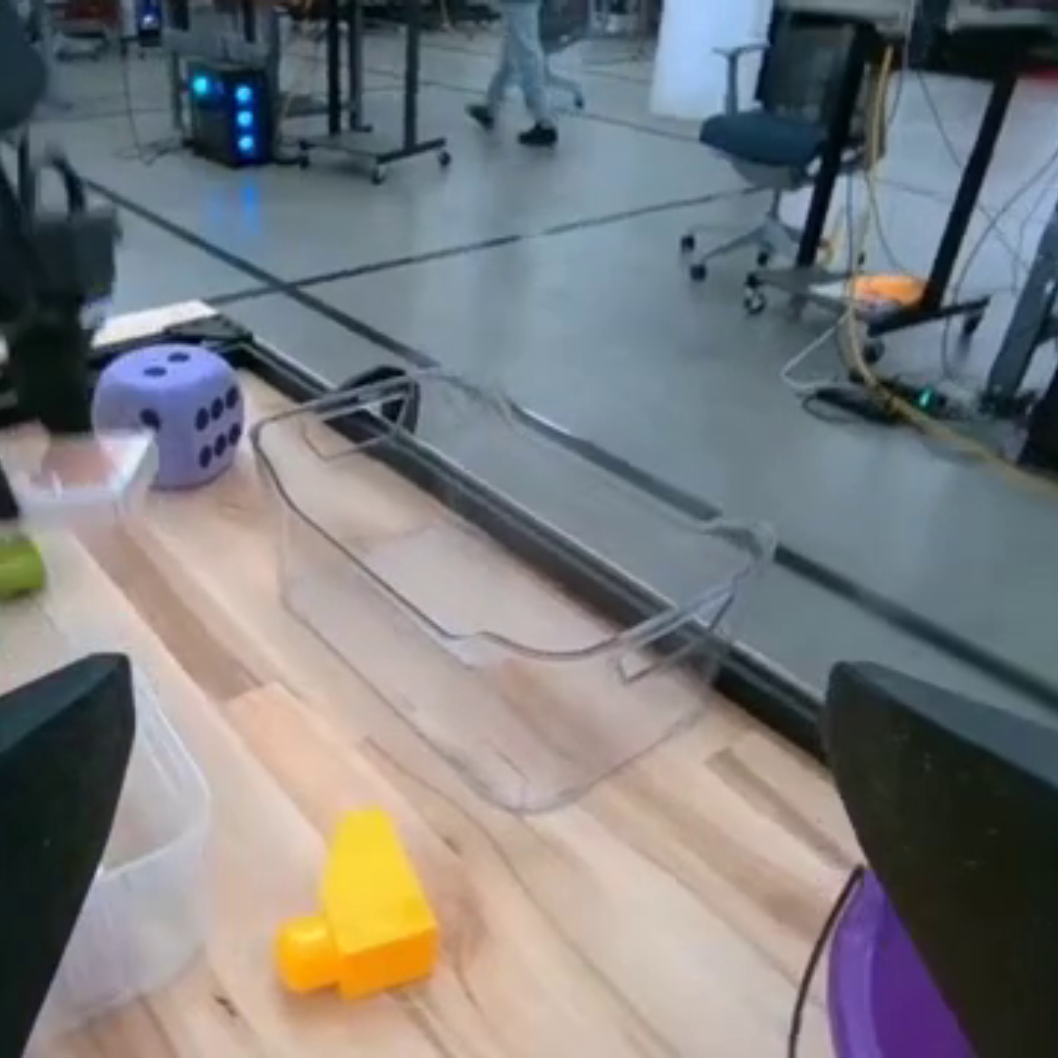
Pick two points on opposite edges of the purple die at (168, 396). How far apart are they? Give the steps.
True size ≈ 10.3 cm
Endpoints: (168, 345), (168, 486)
Apparent size = 486 − 345 = 141 px
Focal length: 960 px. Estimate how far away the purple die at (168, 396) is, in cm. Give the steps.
Distance = focal length × true size ÷ apparent size = 960 × 10.3 ÷ 141 = 70.1 cm
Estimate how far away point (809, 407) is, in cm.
287.0
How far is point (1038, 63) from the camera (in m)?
2.715
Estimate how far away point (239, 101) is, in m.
4.868
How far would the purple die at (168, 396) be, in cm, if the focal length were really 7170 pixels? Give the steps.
Distance = focal length × true size ÷ apparent size = 7170 × 10.3 ÷ 141 = 523.8 cm
